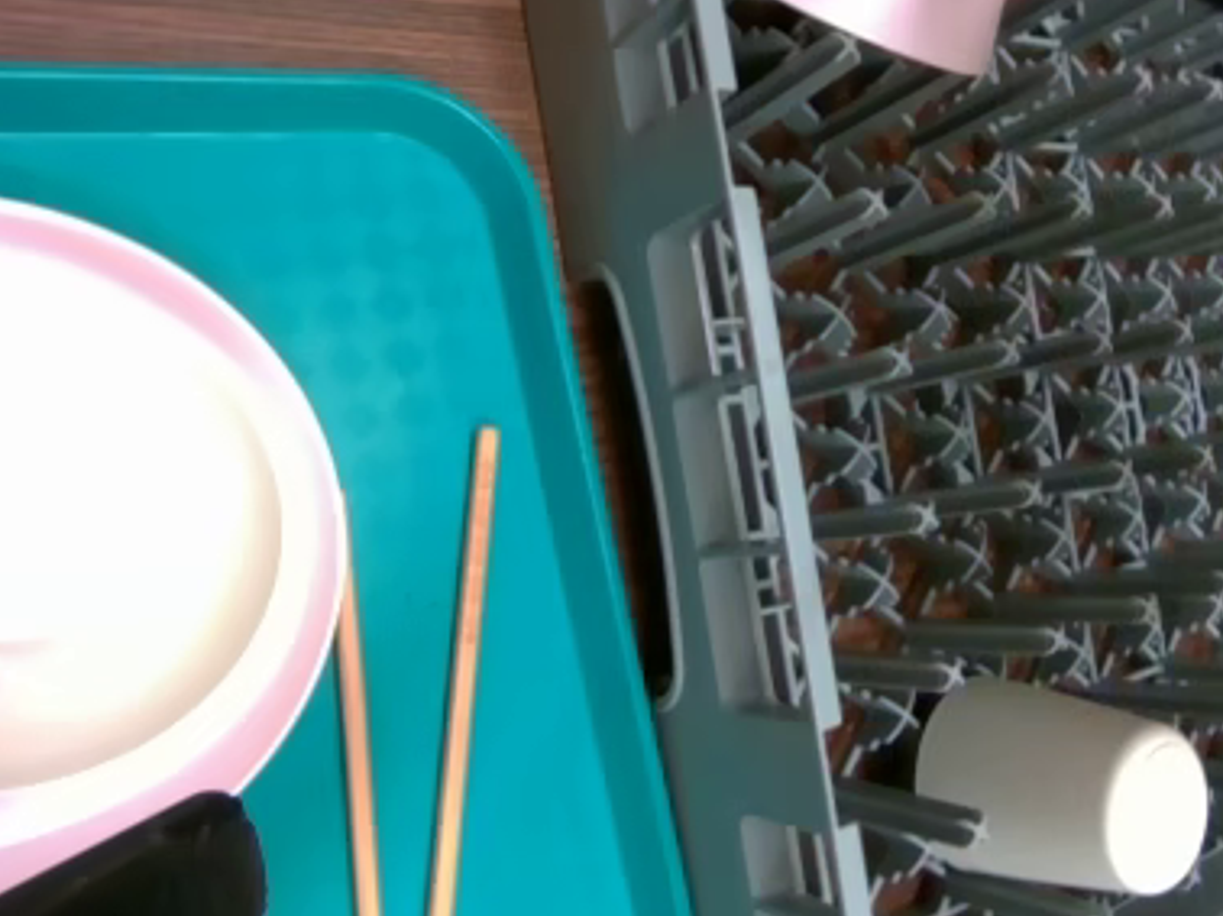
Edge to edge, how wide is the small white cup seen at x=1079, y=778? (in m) About 0.065m.
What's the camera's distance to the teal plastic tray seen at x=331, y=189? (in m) About 0.340m.
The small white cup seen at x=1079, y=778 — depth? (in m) About 0.355m.
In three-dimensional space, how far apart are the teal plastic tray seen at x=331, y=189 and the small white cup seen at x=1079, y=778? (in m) About 0.315m.
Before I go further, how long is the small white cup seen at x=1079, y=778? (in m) About 0.103m.
